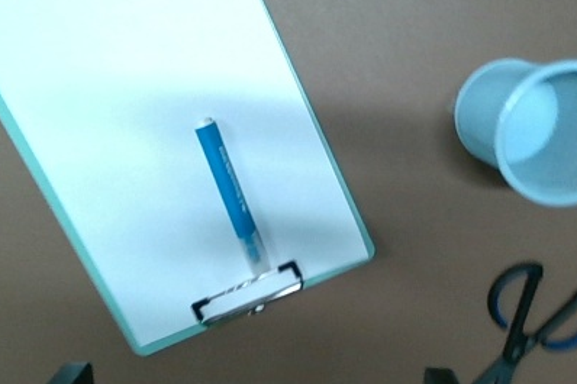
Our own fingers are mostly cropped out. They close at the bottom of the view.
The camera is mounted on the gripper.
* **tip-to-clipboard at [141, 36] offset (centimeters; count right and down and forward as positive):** (-10.7, -13.5, 27.6)
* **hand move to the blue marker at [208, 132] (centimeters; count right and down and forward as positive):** (-5.7, -6.3, 27.0)
